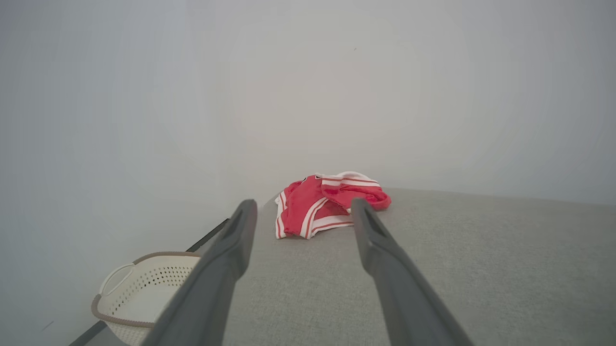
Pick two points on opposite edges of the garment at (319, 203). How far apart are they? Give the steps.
Actual size ≈ 21.3 cm
Edge pixels: (276, 218), (379, 184)
Apparent size = √((379 - 276)² + (218 - 184)²) = 108 px
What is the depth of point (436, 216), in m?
0.412
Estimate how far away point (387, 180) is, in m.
0.799
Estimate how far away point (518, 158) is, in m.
0.646
